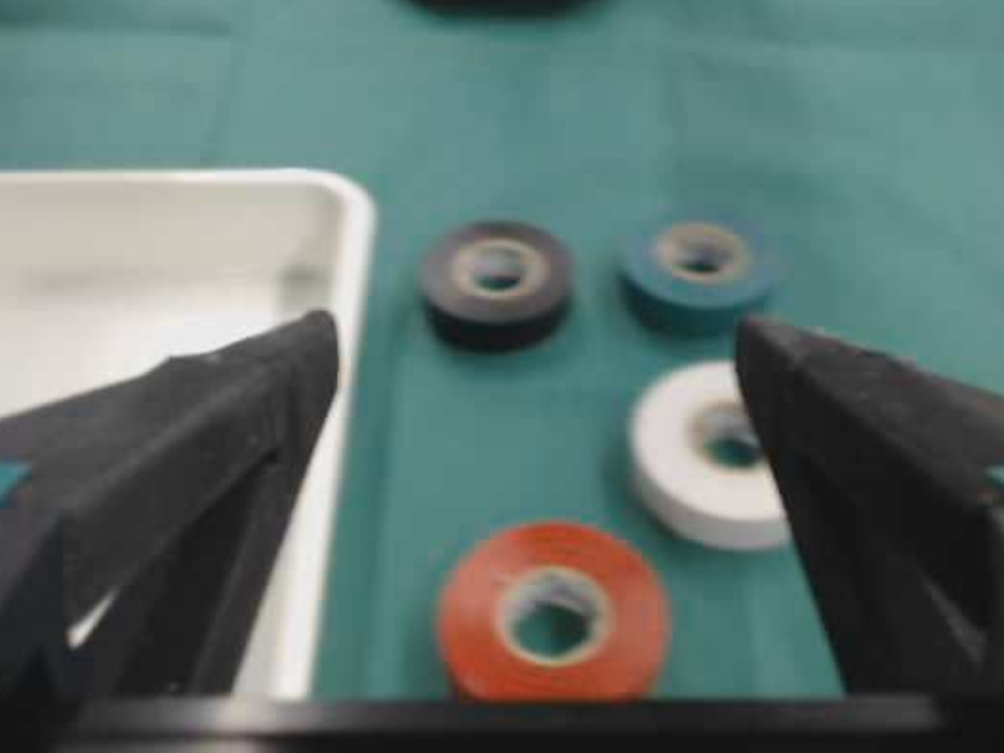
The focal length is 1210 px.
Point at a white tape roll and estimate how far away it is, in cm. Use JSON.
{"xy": [713, 494], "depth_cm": 43.3}
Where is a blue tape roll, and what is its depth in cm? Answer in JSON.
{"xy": [696, 271], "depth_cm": 53.8}
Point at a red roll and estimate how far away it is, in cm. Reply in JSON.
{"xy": [574, 567], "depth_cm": 41.0}
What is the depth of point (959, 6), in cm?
72.4
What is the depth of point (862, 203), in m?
0.587
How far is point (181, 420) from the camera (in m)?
0.115
